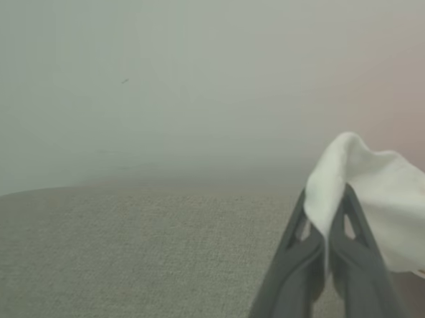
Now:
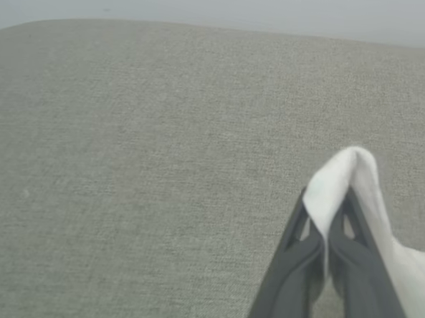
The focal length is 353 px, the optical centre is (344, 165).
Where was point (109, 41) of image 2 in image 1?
[127, 242]
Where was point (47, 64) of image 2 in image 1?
[47, 291]
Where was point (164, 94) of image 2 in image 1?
out of view
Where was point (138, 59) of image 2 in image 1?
[159, 281]
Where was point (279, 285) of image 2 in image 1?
on the gripper
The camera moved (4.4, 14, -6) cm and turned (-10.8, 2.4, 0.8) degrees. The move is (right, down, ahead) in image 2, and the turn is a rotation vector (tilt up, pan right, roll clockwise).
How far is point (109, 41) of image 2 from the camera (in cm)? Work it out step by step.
Match in image 1: (127, 242)
Lens distortion: too large to triangulate
Depth ≈ 35.5 cm
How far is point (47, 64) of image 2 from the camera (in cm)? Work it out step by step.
Match in image 1: (47, 291)
Lens distortion: too large to triangulate
Depth ≈ 31.3 cm
